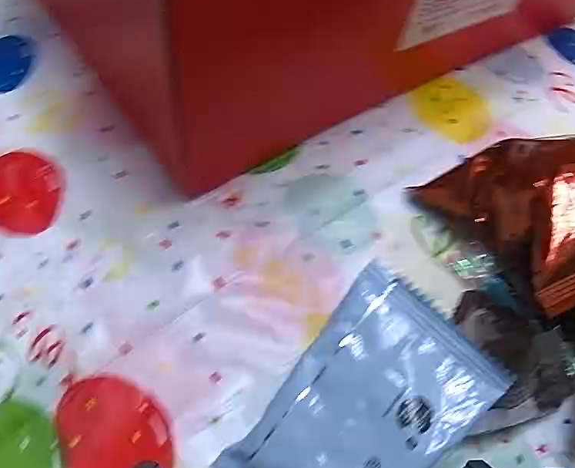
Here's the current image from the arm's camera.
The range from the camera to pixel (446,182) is 9.0 inches.
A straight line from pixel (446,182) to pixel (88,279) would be 5.8 inches long.
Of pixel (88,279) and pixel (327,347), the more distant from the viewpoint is pixel (88,279).
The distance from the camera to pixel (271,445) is 6.8 inches.
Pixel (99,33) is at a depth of 8.6 inches.
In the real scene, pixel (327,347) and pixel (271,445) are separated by 1.4 inches, point to point.
